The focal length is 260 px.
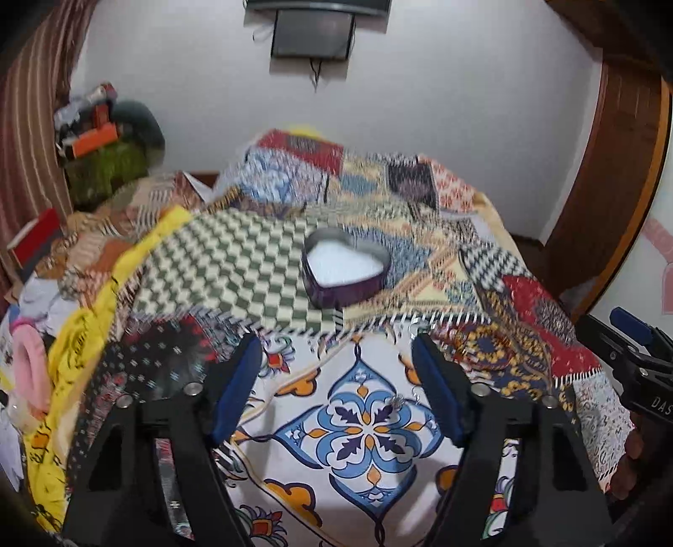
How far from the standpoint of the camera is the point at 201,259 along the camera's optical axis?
0.868 feet

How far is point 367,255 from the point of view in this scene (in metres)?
0.295

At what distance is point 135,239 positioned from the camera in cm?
62.9

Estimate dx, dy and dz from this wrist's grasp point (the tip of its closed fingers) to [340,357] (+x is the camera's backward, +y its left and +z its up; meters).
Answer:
(-0.068, -0.003, -0.033)

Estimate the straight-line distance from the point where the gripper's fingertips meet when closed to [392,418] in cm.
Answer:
7.0

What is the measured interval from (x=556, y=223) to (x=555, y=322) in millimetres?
2002

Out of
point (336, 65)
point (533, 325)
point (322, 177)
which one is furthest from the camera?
point (336, 65)

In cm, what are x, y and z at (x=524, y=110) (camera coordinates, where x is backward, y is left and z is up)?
(-110.3, -122.3, 104.9)

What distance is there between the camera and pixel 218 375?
0.077 metres

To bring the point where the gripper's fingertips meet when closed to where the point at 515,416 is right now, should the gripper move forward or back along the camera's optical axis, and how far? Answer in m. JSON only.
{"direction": "back", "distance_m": 0.073}

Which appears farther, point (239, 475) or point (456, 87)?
point (456, 87)

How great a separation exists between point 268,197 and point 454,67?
1.378 metres

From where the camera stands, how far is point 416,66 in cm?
102.6

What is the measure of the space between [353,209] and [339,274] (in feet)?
0.770

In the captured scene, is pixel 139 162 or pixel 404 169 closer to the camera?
pixel 404 169

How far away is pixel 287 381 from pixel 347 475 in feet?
0.284

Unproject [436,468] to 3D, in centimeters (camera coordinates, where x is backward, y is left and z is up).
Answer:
(-10.9, -5.7, -11.3)

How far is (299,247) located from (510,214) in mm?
1954

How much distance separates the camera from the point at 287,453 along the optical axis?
0.408 feet

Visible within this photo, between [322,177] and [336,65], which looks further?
[336,65]

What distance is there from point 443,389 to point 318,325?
0.577 feet

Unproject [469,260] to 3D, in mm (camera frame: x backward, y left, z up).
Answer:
(-336, -189, 16)

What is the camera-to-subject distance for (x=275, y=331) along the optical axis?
22.8 centimetres

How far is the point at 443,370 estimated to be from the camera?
0.083 m

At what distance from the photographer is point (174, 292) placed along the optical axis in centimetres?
24.1

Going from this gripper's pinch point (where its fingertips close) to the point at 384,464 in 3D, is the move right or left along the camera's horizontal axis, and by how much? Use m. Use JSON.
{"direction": "right", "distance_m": 0.027}

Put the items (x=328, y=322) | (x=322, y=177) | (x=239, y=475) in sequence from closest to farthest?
(x=239, y=475) < (x=328, y=322) < (x=322, y=177)
